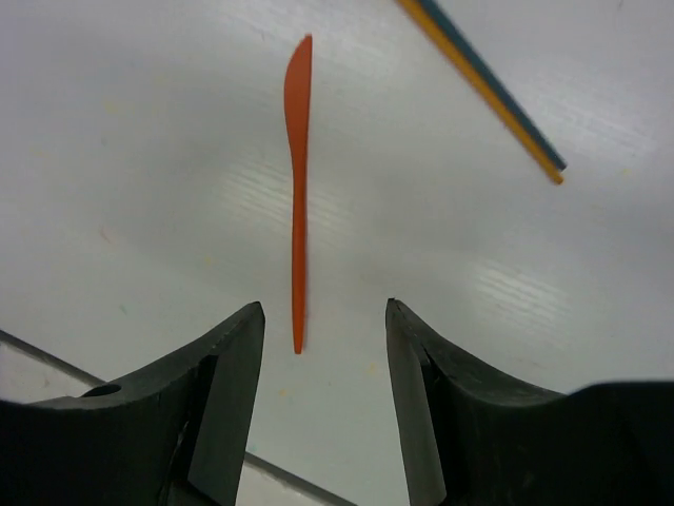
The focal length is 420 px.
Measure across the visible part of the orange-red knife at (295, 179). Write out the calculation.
Physical size ≈ 16.1 cm
Opposite edges: (291, 317), (299, 43)
Size in the image = sqrt((299 - 291)^2 + (317 - 43)^2) = 274 px
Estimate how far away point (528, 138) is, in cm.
20.9
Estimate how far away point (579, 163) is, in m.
0.208
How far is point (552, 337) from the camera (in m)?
0.240
